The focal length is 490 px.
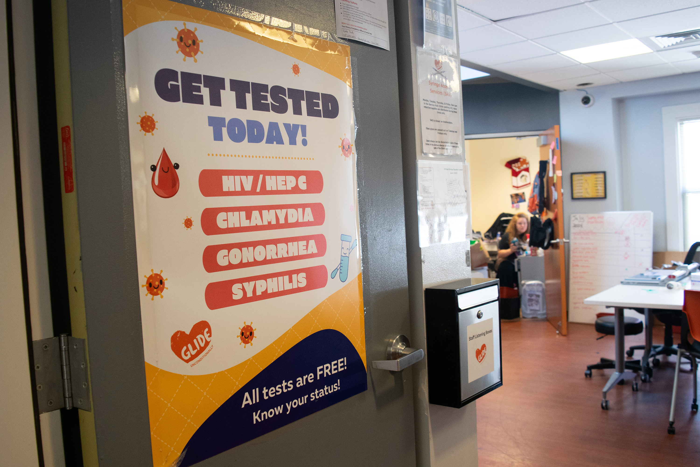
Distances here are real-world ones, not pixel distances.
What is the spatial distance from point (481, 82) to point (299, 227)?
6324 millimetres

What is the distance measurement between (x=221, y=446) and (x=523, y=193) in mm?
9256

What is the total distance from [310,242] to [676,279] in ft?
13.6

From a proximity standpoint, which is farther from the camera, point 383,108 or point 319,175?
point 383,108

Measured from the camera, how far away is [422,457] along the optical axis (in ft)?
4.84

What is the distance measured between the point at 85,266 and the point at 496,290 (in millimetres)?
1233

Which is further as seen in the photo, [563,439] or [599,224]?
[599,224]

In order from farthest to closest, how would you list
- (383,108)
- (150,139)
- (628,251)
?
(628,251) > (383,108) > (150,139)

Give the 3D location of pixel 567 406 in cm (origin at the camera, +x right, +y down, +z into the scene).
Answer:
(165, 132, 369)

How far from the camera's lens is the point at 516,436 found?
3266 mm

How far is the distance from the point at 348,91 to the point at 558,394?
3.60m

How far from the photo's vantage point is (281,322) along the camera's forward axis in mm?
1057

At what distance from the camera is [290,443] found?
1062 millimetres

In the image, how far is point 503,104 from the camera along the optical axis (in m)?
6.70

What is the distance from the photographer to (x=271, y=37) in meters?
1.05

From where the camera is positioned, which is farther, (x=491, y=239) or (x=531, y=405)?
(x=491, y=239)

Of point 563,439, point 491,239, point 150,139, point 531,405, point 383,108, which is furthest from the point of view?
point 491,239

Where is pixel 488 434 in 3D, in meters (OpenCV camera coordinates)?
(0.95, 1.38, 3.33)

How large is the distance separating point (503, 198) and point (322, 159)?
8.93m

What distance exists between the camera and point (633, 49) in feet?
15.6

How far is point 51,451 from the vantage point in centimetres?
81

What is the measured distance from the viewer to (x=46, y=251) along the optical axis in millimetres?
813

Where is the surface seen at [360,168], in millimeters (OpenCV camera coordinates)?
(28, -170, 1262)
